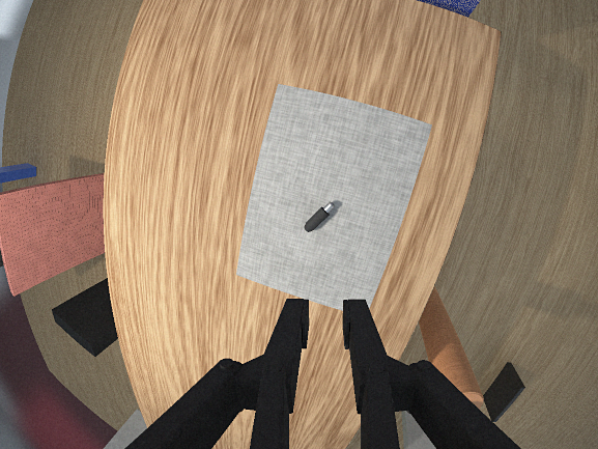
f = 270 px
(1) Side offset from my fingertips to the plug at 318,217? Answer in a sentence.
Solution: In the left-right direction, the plug at 318,217 is displaced from the claw by 1.1cm left.
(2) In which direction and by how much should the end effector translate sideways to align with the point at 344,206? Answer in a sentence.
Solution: Relative to the jaws, the side-to-side position of the point at 344,206 is 2.4cm right.
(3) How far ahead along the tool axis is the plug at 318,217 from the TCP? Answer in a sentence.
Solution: The forward distance from the fingertips along the approach axis to the plug at 318,217 is 23.5cm.
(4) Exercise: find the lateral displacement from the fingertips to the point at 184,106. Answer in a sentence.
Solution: With respect to the gripper tips, the lateral displacement of the point at 184,106 is 22.1cm left.
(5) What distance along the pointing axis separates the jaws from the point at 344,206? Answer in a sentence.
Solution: The approach-axis offset between the TCP and the point at 344,206 is 24.4cm.
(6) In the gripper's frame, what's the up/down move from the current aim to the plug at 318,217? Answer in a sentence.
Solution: In the tool frame, the up-or-down offset from the tool line to the plug at 318,217 is 0.9cm up.
